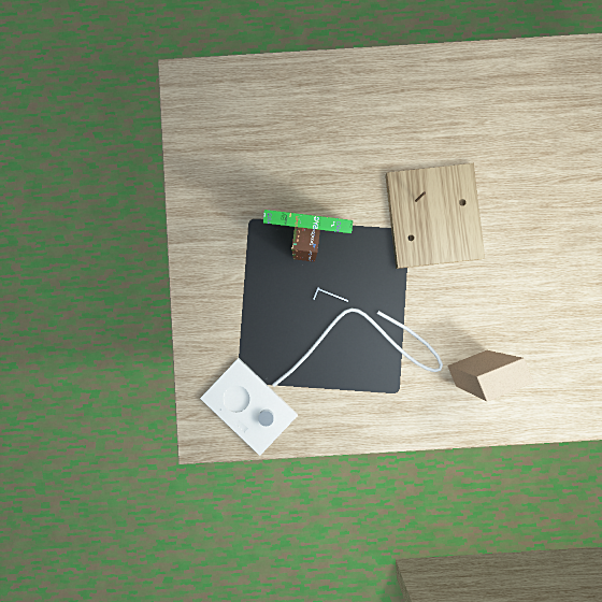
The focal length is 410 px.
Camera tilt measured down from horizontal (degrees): 89 degrees
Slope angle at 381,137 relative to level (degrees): 0 degrees
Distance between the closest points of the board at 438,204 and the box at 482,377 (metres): 0.172 m
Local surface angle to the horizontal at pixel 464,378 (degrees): 90 degrees
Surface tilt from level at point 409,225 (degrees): 0 degrees
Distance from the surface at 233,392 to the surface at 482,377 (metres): 0.435 m
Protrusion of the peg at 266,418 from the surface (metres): 0.015 m
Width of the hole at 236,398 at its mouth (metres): 0.051 m
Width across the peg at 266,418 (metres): 0.028 m
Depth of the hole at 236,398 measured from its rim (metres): 0.009 m
